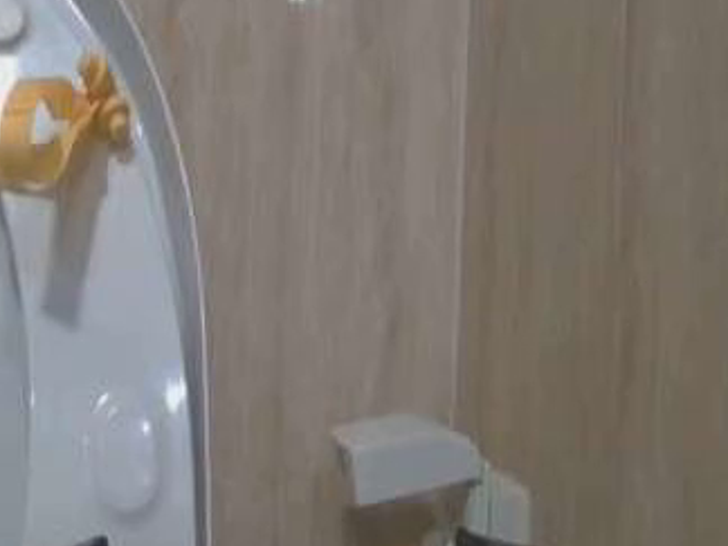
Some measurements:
(1) What is the true 3D distance from the surface at 365,46 to the surface at 120,187?
A. 363 millimetres
B. 737 millimetres
Solution: A
(2) which of the surface at 120,187 and the surface at 232,524 does the camera see from farther away
A. the surface at 232,524
B. the surface at 120,187
Solution: A
(3) Checking: how far is the surface at 338,279 from my camera right now?
A. 661 millimetres
B. 336 millimetres
C. 170 millimetres
D. 87 millimetres
Solution: A
